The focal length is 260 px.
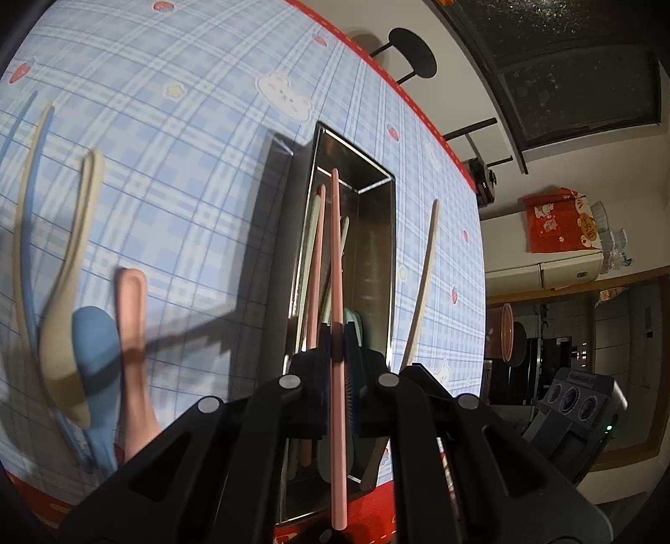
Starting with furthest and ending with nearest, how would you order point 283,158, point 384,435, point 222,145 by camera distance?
point 283,158 > point 222,145 > point 384,435

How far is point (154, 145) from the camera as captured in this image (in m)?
0.122

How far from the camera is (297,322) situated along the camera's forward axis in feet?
0.447

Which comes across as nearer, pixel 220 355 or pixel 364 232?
pixel 220 355

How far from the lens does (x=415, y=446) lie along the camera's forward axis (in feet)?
0.168

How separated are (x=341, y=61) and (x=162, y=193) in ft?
1.041

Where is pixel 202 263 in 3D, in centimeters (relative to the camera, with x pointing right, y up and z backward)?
(-8.0, 0.3, -14.1)

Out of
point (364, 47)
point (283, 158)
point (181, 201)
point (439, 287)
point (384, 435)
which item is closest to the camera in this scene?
point (384, 435)

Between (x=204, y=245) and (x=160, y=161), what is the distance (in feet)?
0.210

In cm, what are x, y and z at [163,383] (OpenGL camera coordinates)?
(-9.7, -6.5, -11.1)

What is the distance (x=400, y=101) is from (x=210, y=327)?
0.458 metres

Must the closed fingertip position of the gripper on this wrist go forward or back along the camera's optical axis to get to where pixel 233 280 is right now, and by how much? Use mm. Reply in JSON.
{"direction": "forward", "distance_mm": 23}

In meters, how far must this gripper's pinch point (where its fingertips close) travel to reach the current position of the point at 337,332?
0.011

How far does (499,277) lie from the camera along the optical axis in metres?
1.527

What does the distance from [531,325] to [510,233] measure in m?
1.979

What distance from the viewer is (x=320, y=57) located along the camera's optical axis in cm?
25.1

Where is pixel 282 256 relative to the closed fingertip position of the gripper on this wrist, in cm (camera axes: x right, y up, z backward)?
(-3.3, 4.3, -3.1)

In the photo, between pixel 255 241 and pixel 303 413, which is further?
pixel 255 241

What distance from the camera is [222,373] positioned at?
138mm

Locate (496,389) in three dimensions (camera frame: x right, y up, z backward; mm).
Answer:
(2129, -1597, -2643)

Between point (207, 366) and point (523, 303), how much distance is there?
92.78 inches

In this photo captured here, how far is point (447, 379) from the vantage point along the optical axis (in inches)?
13.48

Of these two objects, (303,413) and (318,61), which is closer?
(303,413)

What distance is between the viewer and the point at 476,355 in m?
0.449

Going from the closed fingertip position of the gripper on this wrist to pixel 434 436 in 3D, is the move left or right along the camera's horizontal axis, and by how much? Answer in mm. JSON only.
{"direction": "right", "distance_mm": 26}

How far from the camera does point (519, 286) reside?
159.2cm

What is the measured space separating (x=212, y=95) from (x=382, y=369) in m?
0.216
